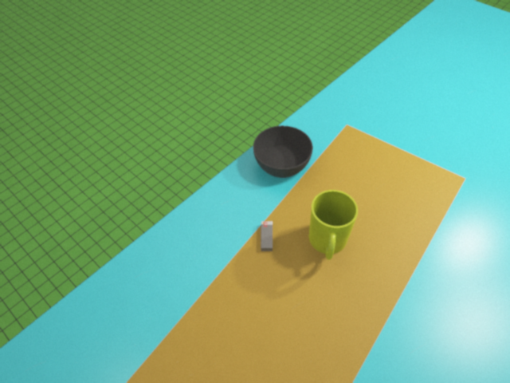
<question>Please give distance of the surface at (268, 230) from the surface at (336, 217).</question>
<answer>5 inches</answer>
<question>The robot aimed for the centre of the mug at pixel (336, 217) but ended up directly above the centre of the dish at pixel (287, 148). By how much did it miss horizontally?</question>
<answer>8 inches</answer>
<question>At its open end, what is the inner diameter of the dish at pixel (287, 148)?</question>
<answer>5 inches</answer>
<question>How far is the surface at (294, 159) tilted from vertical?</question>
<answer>90°</answer>
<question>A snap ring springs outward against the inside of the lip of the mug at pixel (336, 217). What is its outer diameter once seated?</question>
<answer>3 inches</answer>
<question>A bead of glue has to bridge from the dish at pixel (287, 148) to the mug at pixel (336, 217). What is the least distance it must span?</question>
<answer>4 inches</answer>
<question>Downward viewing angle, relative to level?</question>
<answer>53°</answer>
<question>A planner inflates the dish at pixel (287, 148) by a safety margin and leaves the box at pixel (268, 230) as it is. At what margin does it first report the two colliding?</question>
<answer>4 inches</answer>
